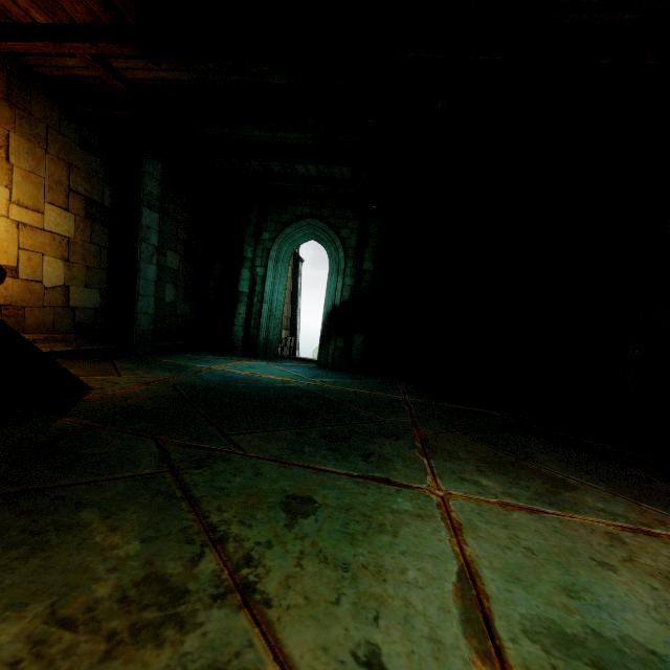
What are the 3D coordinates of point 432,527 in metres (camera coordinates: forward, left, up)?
(2.35, -0.69, -1.35)

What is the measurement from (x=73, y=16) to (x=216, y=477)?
641 centimetres

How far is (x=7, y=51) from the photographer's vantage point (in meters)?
5.44

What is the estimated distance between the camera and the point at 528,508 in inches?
111

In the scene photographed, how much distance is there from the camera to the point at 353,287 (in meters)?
9.85

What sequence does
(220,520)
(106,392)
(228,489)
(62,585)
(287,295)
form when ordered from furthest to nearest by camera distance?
(287,295)
(106,392)
(228,489)
(220,520)
(62,585)

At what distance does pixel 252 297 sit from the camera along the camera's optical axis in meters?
10.3

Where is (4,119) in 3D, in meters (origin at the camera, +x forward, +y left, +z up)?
(5.44, 5.36, 3.49)

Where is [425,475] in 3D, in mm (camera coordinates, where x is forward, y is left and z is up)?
(3197, -864, -1344)

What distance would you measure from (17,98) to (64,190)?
1448 mm

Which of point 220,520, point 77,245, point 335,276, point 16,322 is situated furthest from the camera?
point 335,276

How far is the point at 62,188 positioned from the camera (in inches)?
254

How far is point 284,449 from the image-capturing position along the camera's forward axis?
3381 mm

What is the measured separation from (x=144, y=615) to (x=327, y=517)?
1.16 m

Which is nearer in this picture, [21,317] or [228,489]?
[228,489]

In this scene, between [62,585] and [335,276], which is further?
[335,276]

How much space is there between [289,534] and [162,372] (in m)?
5.28

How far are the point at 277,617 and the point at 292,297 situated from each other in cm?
1846

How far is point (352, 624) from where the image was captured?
1.49 m

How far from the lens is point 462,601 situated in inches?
67.2

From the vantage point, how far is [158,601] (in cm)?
148

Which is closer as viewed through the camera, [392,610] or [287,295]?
[392,610]

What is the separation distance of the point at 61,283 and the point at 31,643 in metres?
7.09
